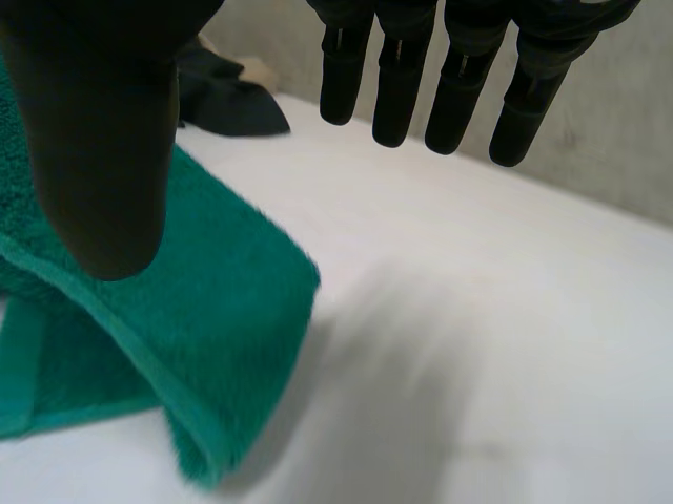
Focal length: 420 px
<question>How far are the spot at column 653, row 286 and the spot at column 576, row 99 from each other? Measure in centimetres. Roughly is fine. Number only.</question>
<answer>28</answer>
<question>Give me the range from the camera to the spot at column 198, row 95. Measure in centimetres. Roughly is fine. Number only.</question>
<answer>52</answer>
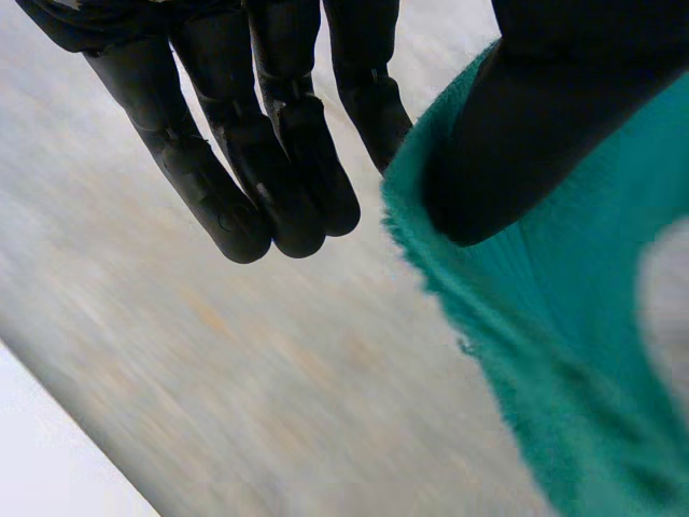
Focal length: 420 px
<question>How far are the spot at column 277, row 486 and the spot at column 176, row 381 from each other? Measure in centimetres. Roughly is fine. Number only.</question>
<answer>19</answer>
<question>Give me the range from the camera to the spot at column 176, row 381. Measure in centimetres. Roughly is fine. Number only.</question>
<answer>55</answer>
